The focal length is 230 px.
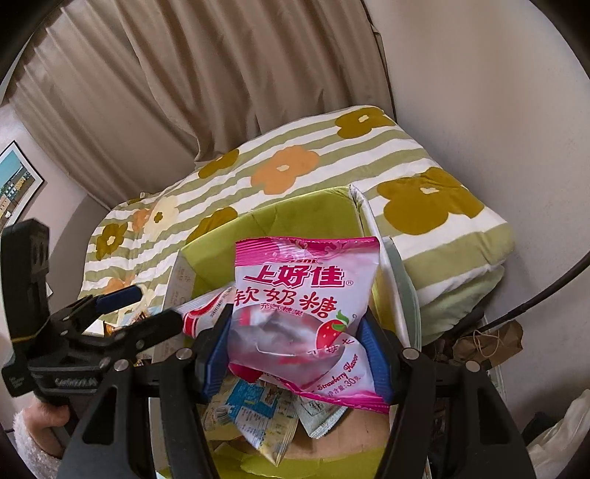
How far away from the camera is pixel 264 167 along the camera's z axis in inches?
34.67

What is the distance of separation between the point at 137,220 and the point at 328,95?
1325 mm

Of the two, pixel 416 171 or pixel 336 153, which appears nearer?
pixel 416 171

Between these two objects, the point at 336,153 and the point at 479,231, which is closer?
the point at 479,231

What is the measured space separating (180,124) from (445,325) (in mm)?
1391

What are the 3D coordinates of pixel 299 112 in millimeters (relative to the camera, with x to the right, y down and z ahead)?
(28, -768, 1079)

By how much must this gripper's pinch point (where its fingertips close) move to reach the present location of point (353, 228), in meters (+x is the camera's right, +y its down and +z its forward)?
(0.067, -0.063, 0.128)

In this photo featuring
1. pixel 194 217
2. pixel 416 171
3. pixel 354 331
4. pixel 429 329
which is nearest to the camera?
pixel 354 331

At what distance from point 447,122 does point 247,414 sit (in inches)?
38.66

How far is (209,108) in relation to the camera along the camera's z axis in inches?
38.92

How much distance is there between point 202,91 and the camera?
0.909 meters

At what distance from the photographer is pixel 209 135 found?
44.14 inches

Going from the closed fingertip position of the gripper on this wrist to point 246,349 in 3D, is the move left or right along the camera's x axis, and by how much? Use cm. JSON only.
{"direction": "left", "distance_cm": 2.3}

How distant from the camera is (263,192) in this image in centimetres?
79.7

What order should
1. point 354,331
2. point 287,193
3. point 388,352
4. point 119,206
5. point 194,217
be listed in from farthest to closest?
point 119,206
point 194,217
point 287,193
point 354,331
point 388,352

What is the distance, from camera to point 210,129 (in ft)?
3.612

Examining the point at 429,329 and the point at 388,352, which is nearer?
the point at 388,352

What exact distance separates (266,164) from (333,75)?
0.645 m

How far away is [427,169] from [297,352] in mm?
652

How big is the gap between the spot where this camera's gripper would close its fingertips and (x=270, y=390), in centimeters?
13.8

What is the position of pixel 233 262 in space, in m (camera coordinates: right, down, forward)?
(-0.082, 0.014, 0.297)

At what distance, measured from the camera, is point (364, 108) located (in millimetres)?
877

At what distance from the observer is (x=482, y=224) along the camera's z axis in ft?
1.130

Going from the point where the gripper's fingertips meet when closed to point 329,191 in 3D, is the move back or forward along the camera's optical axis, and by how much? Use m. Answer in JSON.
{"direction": "forward", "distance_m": 0.105}

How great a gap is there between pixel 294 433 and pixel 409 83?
1.196 m

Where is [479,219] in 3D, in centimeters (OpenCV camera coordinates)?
(38.6, -6.8, 35.4)

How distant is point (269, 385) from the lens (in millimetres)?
210
